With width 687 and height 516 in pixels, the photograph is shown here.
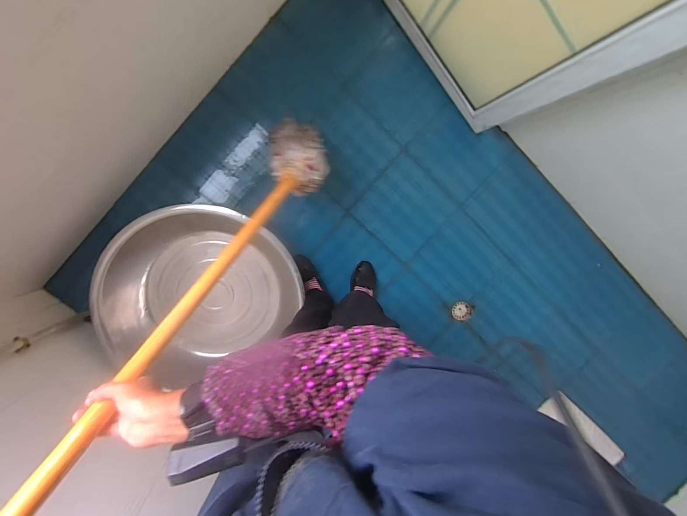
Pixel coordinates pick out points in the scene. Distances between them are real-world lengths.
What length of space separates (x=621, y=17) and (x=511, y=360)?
4.042ft

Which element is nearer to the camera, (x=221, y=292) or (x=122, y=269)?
(x=122, y=269)

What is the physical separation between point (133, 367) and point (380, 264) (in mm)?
931

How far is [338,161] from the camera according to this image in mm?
1156

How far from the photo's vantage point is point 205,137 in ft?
3.580

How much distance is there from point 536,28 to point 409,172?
1.704 ft

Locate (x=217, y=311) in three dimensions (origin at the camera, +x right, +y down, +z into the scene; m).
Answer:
(-0.446, 0.189, 1.178)

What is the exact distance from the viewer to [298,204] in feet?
3.829

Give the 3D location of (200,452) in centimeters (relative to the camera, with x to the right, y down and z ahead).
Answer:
(-14.1, 19.1, 32.6)

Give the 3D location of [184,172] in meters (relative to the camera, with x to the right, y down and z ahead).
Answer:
(-0.522, -0.282, 1.090)

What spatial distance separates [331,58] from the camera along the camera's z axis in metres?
1.123

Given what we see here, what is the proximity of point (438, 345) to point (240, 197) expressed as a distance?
956mm

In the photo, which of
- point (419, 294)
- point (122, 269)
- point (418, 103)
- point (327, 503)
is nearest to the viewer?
point (327, 503)

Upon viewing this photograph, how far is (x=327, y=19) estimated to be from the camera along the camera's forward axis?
3.565 ft

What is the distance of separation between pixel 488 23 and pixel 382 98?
1.221ft

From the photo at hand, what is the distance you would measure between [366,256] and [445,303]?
1.198ft

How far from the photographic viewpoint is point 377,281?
1.265m

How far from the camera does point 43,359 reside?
0.877 m

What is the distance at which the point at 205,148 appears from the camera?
1094 millimetres

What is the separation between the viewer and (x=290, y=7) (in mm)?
1063

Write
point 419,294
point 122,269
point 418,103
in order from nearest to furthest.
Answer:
point 122,269 < point 418,103 < point 419,294

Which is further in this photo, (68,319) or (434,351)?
(434,351)
